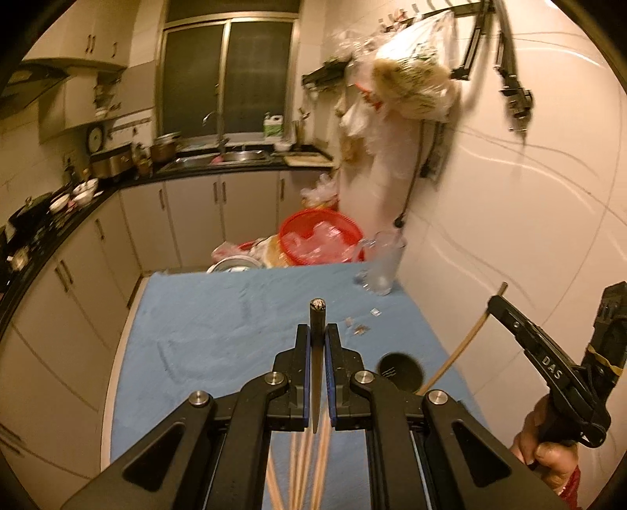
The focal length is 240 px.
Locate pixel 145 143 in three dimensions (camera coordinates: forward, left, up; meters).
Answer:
(1.400, 1.363, 1.021)

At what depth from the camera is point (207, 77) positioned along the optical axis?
4.308 ft

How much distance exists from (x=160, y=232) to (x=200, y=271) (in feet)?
1.411

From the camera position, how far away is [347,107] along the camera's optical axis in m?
1.039

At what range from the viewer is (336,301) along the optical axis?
0.583 meters

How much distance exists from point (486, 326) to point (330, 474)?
0.474 meters

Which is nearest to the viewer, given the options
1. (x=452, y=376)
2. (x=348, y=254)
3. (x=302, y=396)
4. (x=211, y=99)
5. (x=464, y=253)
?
(x=302, y=396)

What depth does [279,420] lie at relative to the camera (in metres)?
0.063

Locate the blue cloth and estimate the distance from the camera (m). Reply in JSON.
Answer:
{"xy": [220, 325], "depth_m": 0.483}

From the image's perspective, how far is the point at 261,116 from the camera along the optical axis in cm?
166.6

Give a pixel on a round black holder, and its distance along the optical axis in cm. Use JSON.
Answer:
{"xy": [400, 371], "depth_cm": 36.5}

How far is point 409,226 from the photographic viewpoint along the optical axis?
76.4cm

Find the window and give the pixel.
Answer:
[227, 74]

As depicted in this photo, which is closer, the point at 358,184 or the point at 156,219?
the point at 358,184

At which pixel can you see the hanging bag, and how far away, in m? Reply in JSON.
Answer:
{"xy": [412, 79], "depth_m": 0.394}

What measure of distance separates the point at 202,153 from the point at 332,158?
3.420ft

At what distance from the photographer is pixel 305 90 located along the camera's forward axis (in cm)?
149.8

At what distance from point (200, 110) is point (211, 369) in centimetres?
197.2

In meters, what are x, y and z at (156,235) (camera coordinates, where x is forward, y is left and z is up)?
(1.413, 1.089, 0.237)

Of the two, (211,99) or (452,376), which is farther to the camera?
(211,99)

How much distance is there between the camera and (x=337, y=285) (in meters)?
0.633
